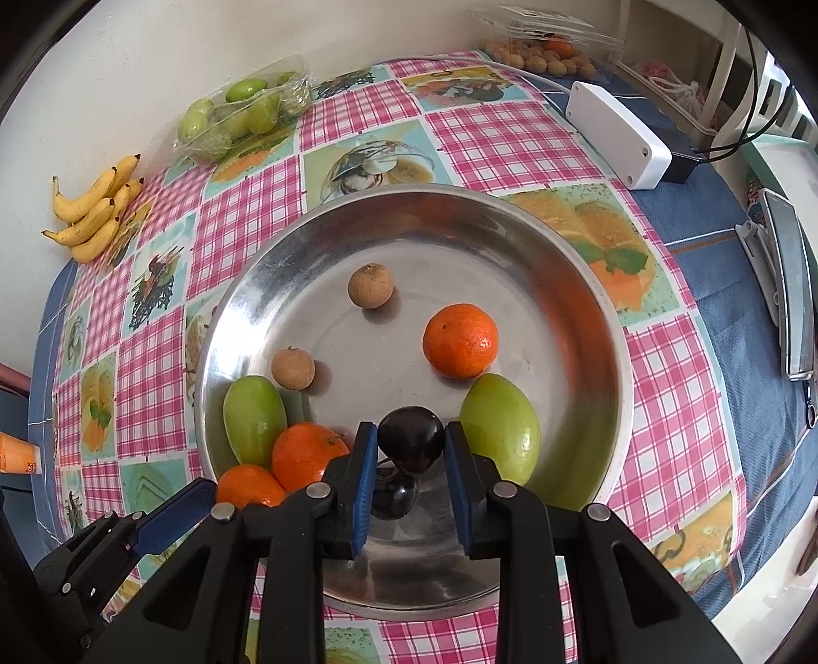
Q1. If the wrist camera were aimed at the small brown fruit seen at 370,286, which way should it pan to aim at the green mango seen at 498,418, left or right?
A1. right

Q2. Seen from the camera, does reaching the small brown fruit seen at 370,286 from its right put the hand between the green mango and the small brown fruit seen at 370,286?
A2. yes

